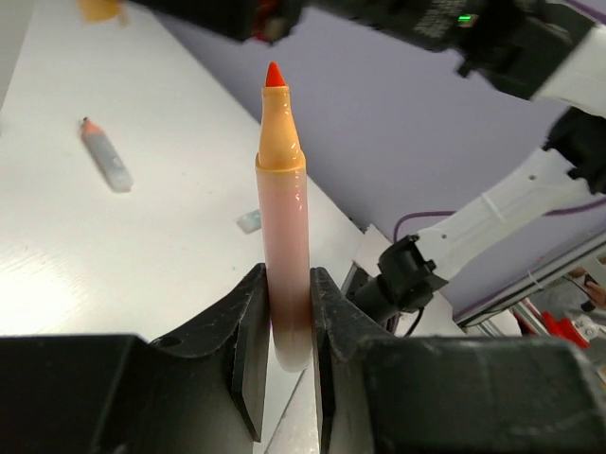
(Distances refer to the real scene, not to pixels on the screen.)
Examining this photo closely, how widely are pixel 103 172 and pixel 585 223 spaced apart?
804 millimetres

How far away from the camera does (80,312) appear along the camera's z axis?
0.980 ft

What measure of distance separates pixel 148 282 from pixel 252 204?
0.23 m

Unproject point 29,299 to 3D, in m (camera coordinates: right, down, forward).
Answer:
(-0.210, 0.051, 0.279)

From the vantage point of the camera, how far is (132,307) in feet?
1.09

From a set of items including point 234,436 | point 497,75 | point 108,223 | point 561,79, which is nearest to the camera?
point 234,436

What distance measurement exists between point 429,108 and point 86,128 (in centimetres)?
57.7

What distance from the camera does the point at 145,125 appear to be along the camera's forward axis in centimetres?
50.5

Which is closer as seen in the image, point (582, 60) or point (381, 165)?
point (582, 60)

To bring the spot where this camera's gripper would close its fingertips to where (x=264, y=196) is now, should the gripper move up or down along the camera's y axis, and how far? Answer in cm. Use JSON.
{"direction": "up", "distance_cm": 2.6}

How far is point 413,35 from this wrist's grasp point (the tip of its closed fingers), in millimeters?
151

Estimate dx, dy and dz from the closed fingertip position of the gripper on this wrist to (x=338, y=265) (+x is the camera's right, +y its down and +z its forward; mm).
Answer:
(61, 40, 481)

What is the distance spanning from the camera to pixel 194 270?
16.05 inches

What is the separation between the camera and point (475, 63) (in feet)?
0.73

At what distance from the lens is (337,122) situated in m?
0.77

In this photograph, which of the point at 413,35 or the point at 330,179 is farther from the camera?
the point at 330,179

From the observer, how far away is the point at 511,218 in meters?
0.43

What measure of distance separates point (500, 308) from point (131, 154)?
0.75 meters

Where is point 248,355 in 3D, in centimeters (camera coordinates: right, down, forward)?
(-1.0, 2.1, 6.4)

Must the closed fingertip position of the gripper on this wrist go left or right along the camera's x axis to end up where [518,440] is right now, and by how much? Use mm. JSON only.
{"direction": "right", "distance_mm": 23}

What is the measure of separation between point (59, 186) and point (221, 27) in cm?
28.0

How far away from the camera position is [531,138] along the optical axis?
66.8cm

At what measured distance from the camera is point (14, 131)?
0.36 metres

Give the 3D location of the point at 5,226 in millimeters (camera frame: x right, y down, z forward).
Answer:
(-246, -5, 300)

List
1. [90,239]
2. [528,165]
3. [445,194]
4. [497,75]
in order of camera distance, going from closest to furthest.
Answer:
[497,75] → [90,239] → [528,165] → [445,194]

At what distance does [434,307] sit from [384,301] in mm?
300

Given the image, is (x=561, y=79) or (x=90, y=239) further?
(x=90, y=239)
